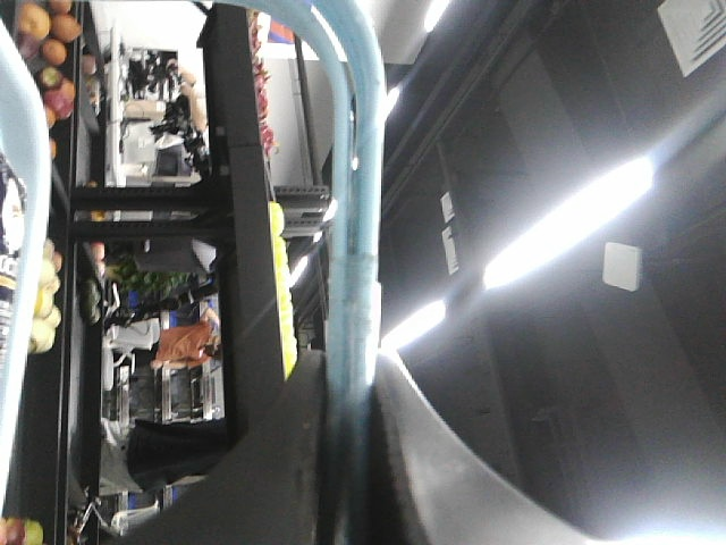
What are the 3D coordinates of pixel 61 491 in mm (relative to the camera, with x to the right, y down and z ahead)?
(-793, 668, 1557)

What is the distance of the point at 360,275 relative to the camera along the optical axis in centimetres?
11.0

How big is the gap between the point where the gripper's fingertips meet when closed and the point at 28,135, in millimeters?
184

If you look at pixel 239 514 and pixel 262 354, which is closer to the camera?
pixel 239 514

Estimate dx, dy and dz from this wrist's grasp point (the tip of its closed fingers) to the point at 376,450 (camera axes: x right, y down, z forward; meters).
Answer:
(0.005, 0.009, -0.012)

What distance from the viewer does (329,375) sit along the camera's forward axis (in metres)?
0.106

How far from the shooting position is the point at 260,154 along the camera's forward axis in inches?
63.43

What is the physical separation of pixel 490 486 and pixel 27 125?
234mm

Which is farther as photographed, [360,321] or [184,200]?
[184,200]

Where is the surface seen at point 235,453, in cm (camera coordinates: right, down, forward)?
(-1.6, 2.8, 7.8)

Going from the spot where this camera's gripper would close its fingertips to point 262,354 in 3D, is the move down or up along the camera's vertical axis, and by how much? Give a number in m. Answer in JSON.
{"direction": "down", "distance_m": 0.249}

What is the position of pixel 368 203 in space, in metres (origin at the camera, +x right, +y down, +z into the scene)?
(0.004, -0.009, 0.115)

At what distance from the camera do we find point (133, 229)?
183.6 cm

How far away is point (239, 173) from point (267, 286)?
0.343 meters

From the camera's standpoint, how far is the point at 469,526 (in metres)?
0.062

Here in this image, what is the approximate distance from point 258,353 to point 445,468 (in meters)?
1.441

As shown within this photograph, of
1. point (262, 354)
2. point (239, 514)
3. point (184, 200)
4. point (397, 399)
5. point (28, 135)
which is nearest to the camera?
point (239, 514)

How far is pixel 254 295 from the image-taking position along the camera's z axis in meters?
1.506

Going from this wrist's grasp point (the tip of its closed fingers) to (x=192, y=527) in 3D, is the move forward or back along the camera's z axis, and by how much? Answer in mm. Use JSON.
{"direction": "back", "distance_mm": 61}

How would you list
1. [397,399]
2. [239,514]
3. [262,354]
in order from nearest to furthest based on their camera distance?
[239,514], [397,399], [262,354]

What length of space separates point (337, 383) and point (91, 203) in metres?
1.966

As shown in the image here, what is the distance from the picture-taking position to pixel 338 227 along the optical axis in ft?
0.370

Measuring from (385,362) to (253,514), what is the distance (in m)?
0.050

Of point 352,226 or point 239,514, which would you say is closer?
point 239,514

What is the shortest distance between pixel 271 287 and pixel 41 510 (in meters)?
0.810

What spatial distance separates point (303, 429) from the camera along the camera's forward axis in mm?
86

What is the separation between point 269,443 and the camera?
0.081m
